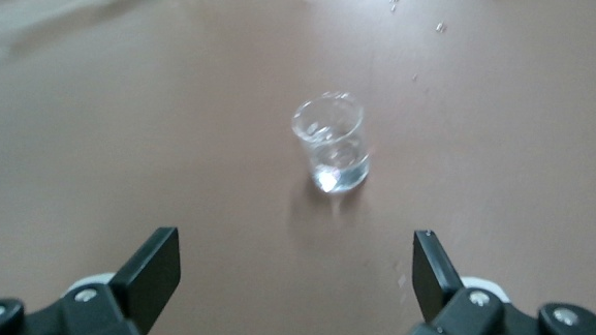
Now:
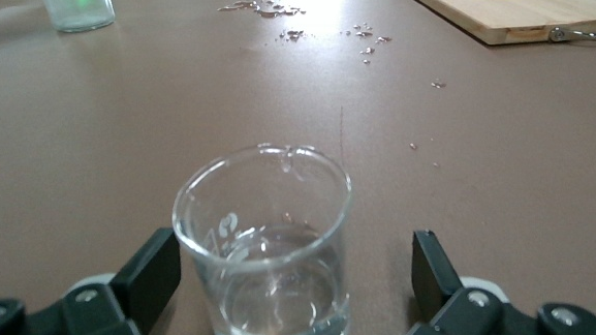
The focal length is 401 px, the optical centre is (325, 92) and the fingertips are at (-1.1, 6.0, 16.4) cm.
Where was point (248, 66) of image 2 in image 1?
[307, 18]
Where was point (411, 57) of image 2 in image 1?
[427, 3]
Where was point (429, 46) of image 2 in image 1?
out of view
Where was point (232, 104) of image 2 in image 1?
[300, 52]
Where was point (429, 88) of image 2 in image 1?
[436, 34]
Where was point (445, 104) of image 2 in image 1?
[446, 51]
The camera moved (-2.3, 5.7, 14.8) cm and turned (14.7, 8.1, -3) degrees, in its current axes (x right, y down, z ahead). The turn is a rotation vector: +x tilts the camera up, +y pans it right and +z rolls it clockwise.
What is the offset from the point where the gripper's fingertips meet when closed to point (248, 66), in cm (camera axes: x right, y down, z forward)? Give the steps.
In image 1: (307, 18)
Lens distortion: small
Corrected for the turn = (307, 18) rotated by (-14.7, -8.1, 3) degrees = (251, 119)
Parallax in y = 119 - 66 = 53 px
Pixels from centre = 119 - 92 = 27 px
Depth = (focal length * move down - pixels from centre * move ahead) / parallax = (401 * 5.7 - 27 * 14.8) / 53 = (2285.7 - 399.6) / 53 = 1886.1 / 53 = 35.6 cm
Right of the camera = (x - centre x) * depth / focal length = (248 - 325) * 35.6 / 401 = -6.8 cm
Down from the camera = (y - centre y) * depth / focal length = (66 - 92) * 35.6 / 401 = -2.3 cm
Offset = (right, down, depth) - fingertips = (-6.8, -2.3, 35.6) - (-1.1, 6.0, 16.4) = (-5.7, -8.3, 19.2) cm
Between the fingers? no
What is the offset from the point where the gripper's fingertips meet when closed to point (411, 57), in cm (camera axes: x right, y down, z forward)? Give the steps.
In image 1: (427, 3)
Lens distortion: small
Corrected for the turn = (427, 3) rotated by (-14.7, -8.1, 3) degrees = (368, 112)
Parallax in y = 112 - 57 = 55 px
Pixels from centre = 112 - 92 = 20 px
Depth = (focal length * move down - pixels from centre * move ahead) / parallax = (401 * 5.7 - 20 * 14.8) / 55 = (2285.7 - 296) / 55 = 1989.7 / 55 = 36.2 cm
Right of the camera = (x - centre x) * depth / focal length = (411 - 325) * 36.2 / 401 = 7.8 cm
Down from the camera = (y - centre y) * depth / focal length = (57 - 92) * 36.2 / 401 = -3.2 cm
Offset = (right, down, depth) - fingertips = (7.8, -3.2, 36.2) - (-1.1, 6.0, 16.4) = (8.9, -9.2, 19.8) cm
Between the fingers? no
